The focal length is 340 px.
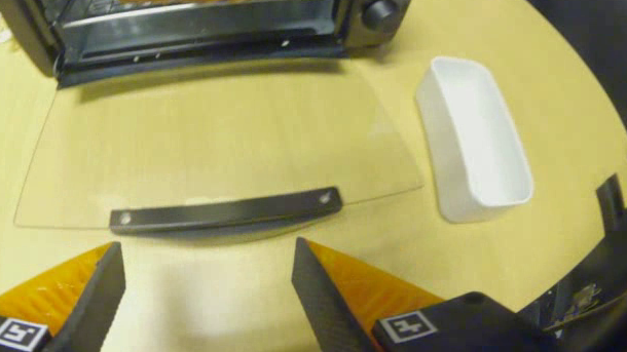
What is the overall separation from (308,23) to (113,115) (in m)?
0.203

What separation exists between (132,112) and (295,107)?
0.144m

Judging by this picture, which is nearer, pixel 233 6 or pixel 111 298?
pixel 111 298

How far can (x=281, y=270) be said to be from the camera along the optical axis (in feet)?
0.712

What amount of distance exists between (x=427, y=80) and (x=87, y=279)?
29.3 cm

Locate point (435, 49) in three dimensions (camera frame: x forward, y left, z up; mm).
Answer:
(353, -153, 156)

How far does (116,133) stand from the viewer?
244mm

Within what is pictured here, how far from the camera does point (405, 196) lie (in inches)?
10.30

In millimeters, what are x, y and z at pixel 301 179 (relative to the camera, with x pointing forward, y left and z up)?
(254, 9, -3)

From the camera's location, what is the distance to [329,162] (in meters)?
0.264

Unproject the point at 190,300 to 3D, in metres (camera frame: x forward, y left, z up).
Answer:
(0.197, 0.072, -0.096)

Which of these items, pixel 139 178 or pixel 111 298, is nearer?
pixel 111 298

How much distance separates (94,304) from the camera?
0.295 ft

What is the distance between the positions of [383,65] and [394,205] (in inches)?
6.61

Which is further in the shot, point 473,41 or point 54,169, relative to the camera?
point 473,41

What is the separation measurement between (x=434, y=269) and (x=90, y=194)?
10.63 inches

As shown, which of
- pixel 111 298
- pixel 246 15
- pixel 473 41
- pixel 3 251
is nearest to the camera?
pixel 111 298

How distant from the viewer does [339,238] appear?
23.8 centimetres

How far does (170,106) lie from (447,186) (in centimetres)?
24.3

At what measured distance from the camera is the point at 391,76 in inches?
12.59

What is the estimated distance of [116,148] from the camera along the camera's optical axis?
238 millimetres

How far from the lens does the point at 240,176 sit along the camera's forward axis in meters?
0.247

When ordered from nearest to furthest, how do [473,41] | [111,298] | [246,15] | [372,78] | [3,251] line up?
[111,298] < [3,251] < [246,15] < [372,78] < [473,41]
